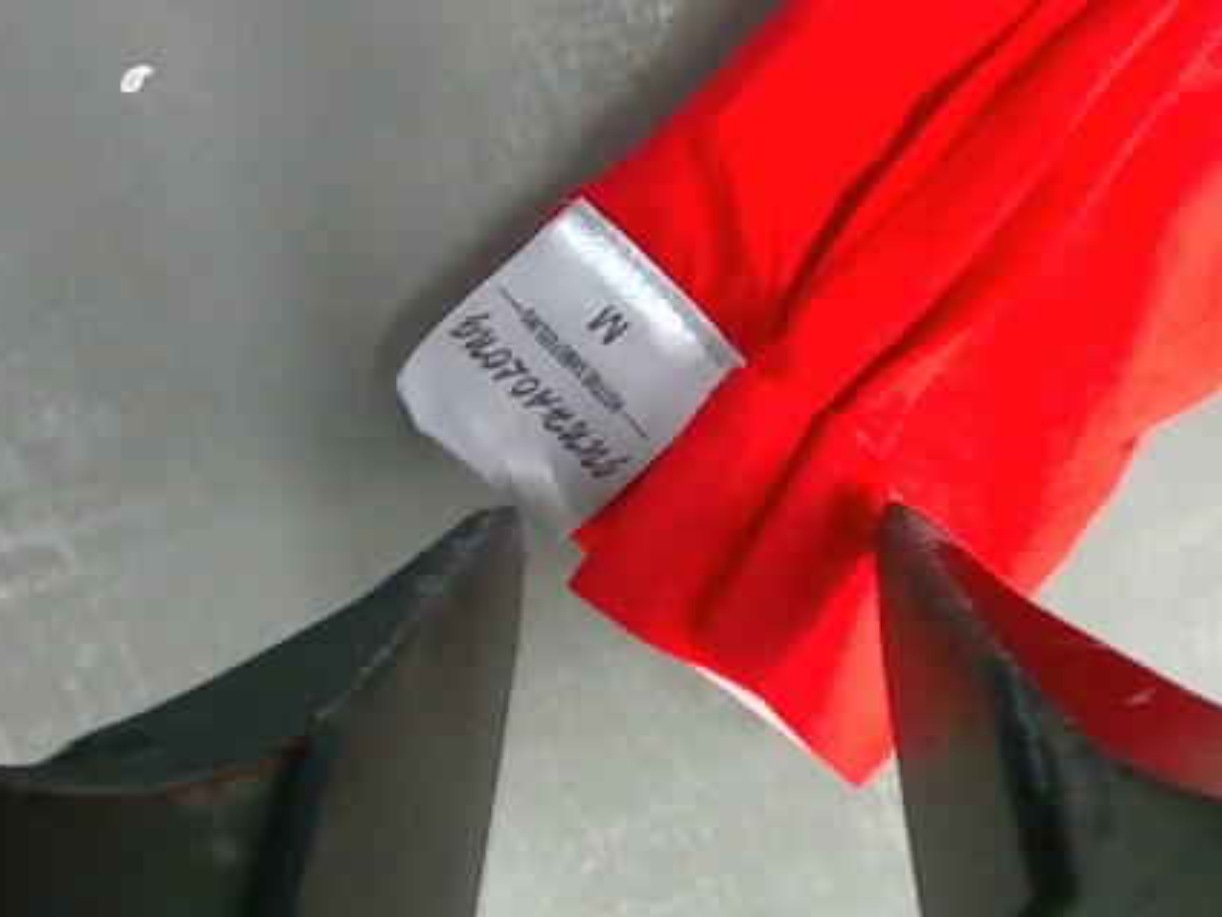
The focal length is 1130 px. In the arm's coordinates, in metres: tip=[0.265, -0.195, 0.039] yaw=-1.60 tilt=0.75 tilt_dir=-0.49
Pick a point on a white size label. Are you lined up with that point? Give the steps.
White size label: at (579, 360)
Going straight down, the gripper lands at: (694, 537)
Offset right in the picture ≈ -0.013 m
Offset up in the picture ≈ 0.023 m
Picture right, in the arm's axes = (cos(yaw), sin(yaw)) = (cos(-1.60), sin(-1.60)) = (-0.029, -1.000)
Picture up, in the arm's axes = (-sin(yaw), cos(yaw)) = (1.000, -0.029)
Move = offset right × picture right + offset up × picture up = -0.013 × (-0.029, -1.000) + 0.023 × (1.000, -0.029) = (0.023, 0.012) m
Target = tip + move = (0.265, -0.195) + (0.023, 0.012) = (0.288, -0.183) m
Length of the move = √(0.023² + 0.012²) = 0.026 m
Lined up (within 0.02 m)? 0.026 ≥ 0.02, so no
